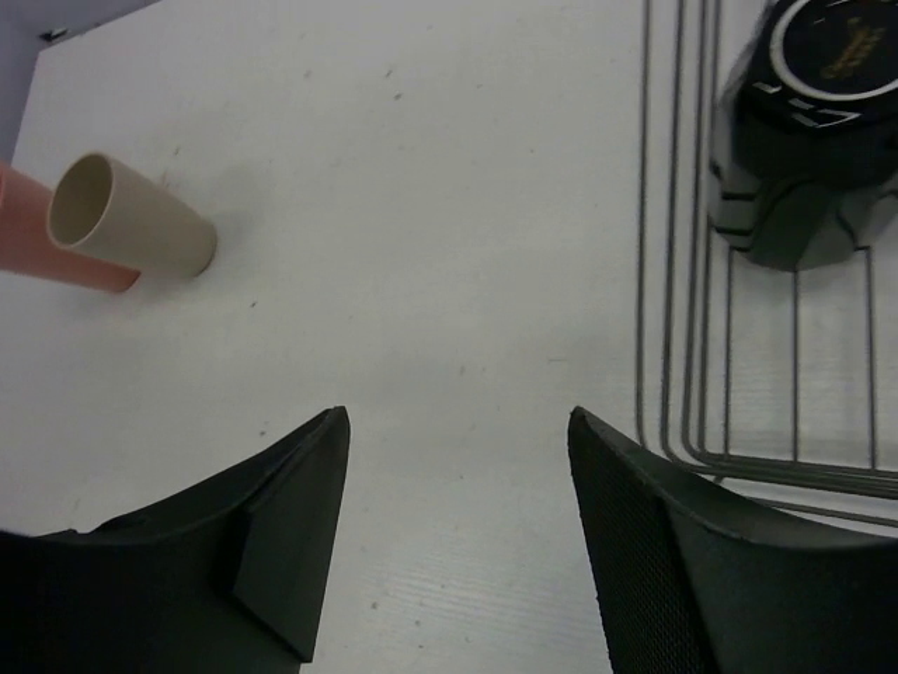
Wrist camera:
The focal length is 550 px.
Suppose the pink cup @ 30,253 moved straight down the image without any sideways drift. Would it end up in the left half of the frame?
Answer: yes
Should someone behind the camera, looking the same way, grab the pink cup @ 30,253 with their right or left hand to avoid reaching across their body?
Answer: left
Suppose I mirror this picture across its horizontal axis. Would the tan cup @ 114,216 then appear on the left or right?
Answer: left
